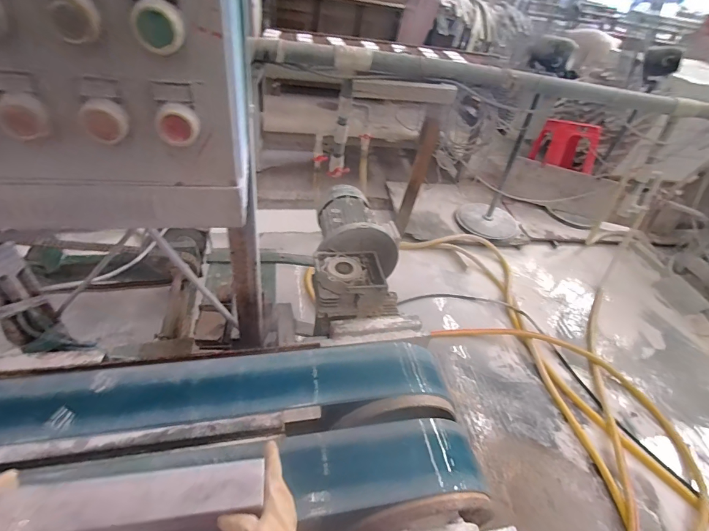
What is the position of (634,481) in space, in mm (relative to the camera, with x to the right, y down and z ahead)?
(1012, 780, 1334)

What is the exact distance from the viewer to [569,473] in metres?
1.358

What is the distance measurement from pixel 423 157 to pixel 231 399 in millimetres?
1565

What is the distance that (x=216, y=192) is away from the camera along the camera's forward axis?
1.130 feet

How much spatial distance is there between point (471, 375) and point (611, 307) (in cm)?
114.1

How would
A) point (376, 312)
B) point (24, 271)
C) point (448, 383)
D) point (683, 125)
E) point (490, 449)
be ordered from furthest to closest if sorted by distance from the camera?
point (683, 125)
point (448, 383)
point (490, 449)
point (376, 312)
point (24, 271)

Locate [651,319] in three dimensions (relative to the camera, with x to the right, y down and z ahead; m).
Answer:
(1.627, 0.297, 2.021)

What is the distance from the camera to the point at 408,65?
157.6cm

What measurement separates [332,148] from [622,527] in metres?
1.923

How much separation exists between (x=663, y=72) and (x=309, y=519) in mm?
2823

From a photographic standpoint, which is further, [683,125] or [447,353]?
[683,125]

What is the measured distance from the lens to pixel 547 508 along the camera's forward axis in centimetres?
124.6

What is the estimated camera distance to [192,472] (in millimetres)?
444

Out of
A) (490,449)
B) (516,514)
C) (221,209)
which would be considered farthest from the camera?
(490,449)

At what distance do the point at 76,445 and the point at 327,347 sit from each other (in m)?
0.414

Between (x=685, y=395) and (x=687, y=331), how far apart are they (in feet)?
1.299

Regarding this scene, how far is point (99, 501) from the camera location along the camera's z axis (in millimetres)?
410

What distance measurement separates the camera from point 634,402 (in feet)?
5.268

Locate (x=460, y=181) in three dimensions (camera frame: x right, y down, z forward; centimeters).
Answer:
(78.4, -62.0, 274.1)

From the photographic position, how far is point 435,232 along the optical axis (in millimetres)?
2470

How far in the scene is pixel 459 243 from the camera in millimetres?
2403

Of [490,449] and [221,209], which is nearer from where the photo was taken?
[221,209]

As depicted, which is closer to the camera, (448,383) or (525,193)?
(448,383)
